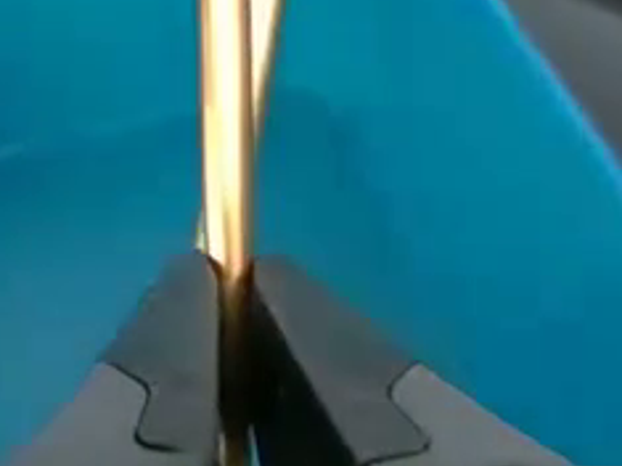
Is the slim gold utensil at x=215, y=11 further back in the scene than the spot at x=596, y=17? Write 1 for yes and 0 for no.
0

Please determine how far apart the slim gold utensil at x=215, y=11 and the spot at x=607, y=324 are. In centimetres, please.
approx. 6.6 cm

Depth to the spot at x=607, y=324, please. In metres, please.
approx. 0.122 m

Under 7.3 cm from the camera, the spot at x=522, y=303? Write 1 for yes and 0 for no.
0

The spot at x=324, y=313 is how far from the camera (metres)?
approx. 0.087 m

